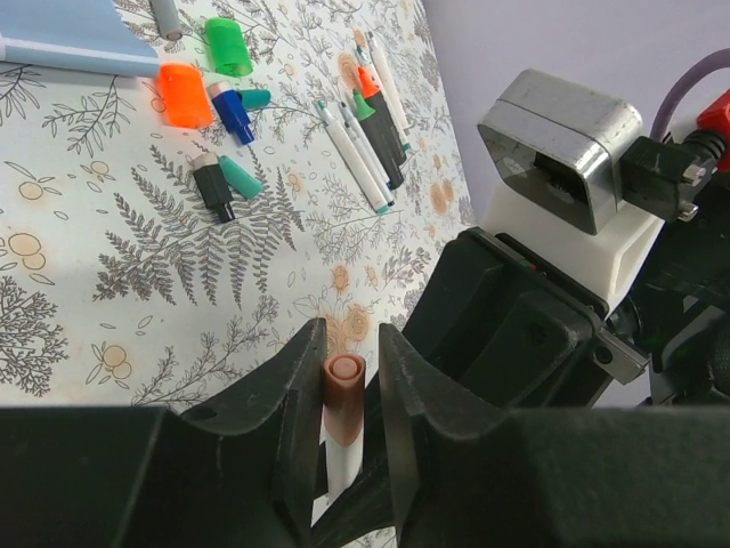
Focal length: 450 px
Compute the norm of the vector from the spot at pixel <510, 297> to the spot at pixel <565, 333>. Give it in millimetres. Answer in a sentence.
Taking depth into account, the spot at pixel <510, 297> and the spot at pixel <565, 333> are 28 millimetres apart.
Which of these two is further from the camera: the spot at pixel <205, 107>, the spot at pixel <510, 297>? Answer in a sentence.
As for the spot at pixel <205, 107> and the spot at pixel <510, 297>, the farther away is the spot at pixel <205, 107>.
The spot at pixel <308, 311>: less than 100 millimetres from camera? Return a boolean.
False
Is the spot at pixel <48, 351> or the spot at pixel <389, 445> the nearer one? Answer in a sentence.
Of the spot at pixel <48, 351> and the spot at pixel <389, 445>, the lower depth value goes to the spot at pixel <389, 445>.
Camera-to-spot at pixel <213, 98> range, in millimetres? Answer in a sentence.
The spot at pixel <213, 98> lies at roughly 278 millimetres from the camera.
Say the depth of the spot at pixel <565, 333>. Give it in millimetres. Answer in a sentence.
The spot at pixel <565, 333> sits 134 millimetres from the camera.
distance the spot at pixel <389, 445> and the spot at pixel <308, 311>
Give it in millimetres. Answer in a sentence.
A straight line from the spot at pixel <389, 445> to the spot at pixel <308, 311> would be 205 millimetres long.
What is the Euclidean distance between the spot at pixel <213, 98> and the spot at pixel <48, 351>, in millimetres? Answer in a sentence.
In the real scene, the spot at pixel <213, 98> and the spot at pixel <48, 351> are separated by 176 millimetres, point to point.
